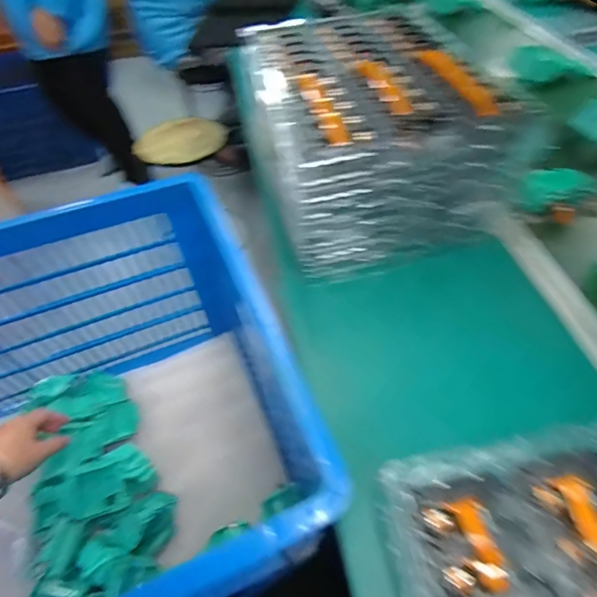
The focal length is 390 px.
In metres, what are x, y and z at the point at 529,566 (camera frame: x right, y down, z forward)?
(0.155, 0.180, 0.261)

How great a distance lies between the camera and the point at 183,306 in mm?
743

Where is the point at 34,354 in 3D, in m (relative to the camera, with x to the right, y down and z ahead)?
(-0.449, 0.096, 0.673)

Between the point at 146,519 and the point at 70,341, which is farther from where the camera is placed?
the point at 70,341

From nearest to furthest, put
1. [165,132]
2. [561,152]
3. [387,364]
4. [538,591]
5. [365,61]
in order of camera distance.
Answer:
[538,591] → [365,61] → [387,364] → [561,152] → [165,132]

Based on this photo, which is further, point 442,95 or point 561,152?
point 561,152

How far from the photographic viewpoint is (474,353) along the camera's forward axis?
0.54 meters

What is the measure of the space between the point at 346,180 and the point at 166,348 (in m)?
0.59

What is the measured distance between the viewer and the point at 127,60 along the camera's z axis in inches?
89.33

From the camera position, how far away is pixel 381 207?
0.44 meters

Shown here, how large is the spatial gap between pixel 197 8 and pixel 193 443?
149.3 cm

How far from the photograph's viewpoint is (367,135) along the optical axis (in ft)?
1.35

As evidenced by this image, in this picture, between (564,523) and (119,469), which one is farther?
(119,469)

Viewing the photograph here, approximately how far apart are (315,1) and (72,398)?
1115mm

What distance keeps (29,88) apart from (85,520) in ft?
6.17

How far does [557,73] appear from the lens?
805mm

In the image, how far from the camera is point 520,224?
53.1 cm

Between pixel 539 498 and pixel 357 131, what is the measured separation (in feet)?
1.21

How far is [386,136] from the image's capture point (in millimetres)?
408

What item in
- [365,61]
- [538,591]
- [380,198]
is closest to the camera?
[538,591]

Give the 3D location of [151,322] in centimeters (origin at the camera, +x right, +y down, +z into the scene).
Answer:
(-27.5, 4.6, 74.1)

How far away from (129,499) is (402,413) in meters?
0.44

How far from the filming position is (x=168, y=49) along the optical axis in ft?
5.01
